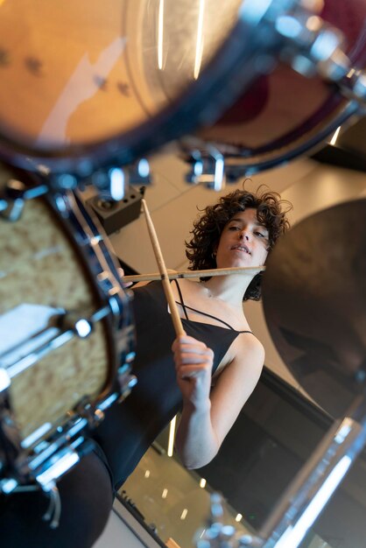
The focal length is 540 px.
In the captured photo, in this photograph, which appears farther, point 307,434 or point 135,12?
point 307,434

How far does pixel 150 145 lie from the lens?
15.6 inches

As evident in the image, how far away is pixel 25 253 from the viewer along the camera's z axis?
499mm

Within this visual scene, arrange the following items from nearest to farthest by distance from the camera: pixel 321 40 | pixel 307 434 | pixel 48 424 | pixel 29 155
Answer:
pixel 321 40, pixel 29 155, pixel 48 424, pixel 307 434

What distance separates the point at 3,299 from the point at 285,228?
0.76 metres

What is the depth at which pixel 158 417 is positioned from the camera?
2.83 ft

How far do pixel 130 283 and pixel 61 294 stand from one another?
50 centimetres

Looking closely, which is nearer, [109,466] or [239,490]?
[109,466]

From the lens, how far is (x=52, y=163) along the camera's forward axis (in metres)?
0.45

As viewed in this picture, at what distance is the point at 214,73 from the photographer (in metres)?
0.34

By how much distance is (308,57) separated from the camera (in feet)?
1.28

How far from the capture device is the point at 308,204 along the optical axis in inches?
67.2

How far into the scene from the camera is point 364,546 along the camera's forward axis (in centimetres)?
105

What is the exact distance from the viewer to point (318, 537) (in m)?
1.07

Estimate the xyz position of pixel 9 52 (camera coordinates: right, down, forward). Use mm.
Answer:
(-158, -202, 495)

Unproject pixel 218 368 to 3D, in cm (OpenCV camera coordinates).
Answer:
(6, 17, 96)

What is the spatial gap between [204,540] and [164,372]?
433 millimetres

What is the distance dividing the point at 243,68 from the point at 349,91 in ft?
0.42

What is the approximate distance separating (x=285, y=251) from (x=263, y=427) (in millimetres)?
811

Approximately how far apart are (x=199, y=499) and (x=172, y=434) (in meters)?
0.14

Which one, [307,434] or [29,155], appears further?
[307,434]

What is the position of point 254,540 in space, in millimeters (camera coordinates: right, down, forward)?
(60, 225, 460)

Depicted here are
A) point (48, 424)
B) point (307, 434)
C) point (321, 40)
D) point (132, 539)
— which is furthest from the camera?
point (307, 434)
